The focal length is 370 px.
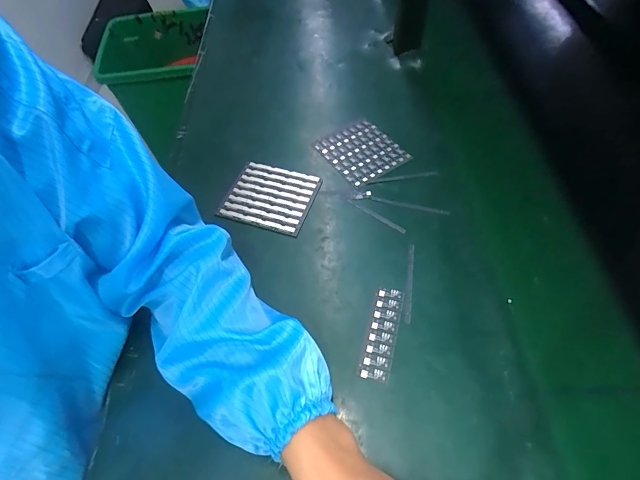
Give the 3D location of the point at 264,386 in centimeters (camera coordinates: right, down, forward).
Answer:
(-3.9, 10.4, 26.1)

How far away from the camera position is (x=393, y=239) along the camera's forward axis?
1.407 feet

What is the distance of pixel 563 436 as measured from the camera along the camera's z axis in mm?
316

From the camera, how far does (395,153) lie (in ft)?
1.62

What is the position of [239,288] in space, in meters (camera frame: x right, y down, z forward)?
(-0.071, 0.043, 0.324)

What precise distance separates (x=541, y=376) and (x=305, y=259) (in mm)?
256

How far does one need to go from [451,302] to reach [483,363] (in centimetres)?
6.6

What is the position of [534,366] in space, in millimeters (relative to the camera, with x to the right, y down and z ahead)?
(200, 118, 342)

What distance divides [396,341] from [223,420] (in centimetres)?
17.4

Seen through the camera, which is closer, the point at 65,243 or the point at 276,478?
the point at 65,243

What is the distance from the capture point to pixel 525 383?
0.33 metres

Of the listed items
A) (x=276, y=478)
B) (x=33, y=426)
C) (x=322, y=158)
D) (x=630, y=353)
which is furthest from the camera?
(x=322, y=158)

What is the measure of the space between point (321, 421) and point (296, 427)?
0.84 inches

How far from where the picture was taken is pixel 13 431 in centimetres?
24.5

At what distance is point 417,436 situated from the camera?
314mm

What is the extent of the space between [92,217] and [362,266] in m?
0.26

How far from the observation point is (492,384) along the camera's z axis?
33.4 centimetres

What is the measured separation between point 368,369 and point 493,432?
11.5 cm

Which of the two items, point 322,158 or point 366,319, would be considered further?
point 322,158

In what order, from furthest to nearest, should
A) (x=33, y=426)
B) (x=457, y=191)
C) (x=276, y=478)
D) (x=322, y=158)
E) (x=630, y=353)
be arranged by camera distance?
(x=322, y=158), (x=457, y=191), (x=630, y=353), (x=276, y=478), (x=33, y=426)

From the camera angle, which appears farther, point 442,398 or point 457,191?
point 457,191

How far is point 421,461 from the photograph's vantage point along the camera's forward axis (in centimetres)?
30.2

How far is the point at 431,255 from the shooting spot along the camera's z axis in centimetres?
41.6
